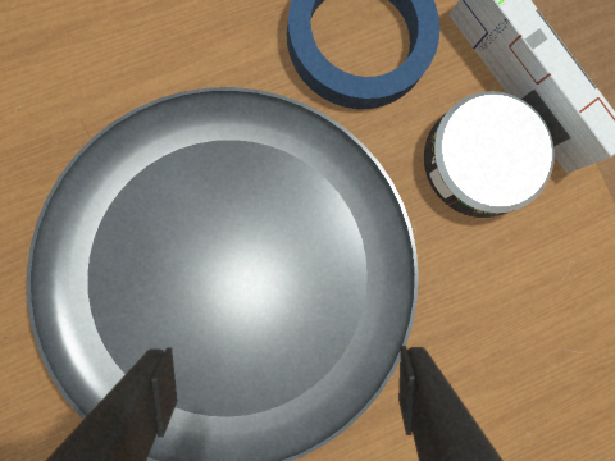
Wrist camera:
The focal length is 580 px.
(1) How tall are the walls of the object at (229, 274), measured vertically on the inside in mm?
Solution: 17
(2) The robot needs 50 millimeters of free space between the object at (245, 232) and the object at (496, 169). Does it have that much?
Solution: Nope.
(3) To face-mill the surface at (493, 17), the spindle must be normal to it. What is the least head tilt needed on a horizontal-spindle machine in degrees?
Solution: 0
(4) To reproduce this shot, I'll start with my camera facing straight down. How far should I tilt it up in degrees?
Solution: 8
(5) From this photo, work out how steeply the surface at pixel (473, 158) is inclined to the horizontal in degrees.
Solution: 0
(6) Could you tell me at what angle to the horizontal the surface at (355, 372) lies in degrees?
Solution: 17
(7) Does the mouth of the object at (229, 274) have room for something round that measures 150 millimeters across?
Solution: Yep.
